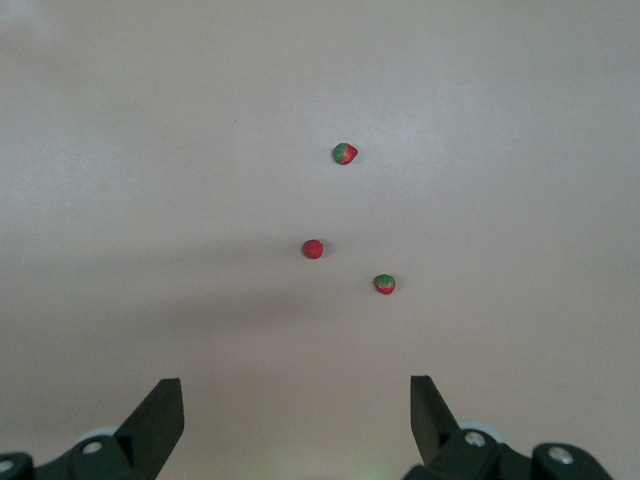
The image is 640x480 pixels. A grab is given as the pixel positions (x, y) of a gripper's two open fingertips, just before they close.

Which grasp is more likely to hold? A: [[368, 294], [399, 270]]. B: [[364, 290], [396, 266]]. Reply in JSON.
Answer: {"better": "A", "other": "slips"}

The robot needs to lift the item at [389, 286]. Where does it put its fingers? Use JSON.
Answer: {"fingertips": [[370, 290], [399, 276]]}

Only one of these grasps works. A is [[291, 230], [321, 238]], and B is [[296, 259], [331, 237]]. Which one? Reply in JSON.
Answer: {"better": "B", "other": "slips"}

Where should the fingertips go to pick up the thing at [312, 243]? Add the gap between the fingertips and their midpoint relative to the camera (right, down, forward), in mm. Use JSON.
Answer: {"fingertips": [[298, 245], [328, 252]], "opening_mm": 50, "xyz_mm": [-14, 12, 633]}

